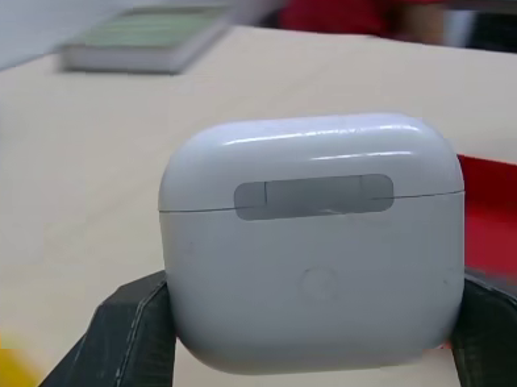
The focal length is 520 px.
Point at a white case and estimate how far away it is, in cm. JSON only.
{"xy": [313, 231], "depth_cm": 8.5}
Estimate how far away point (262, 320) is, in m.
0.088
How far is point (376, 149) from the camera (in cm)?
8.4
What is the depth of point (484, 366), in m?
0.081
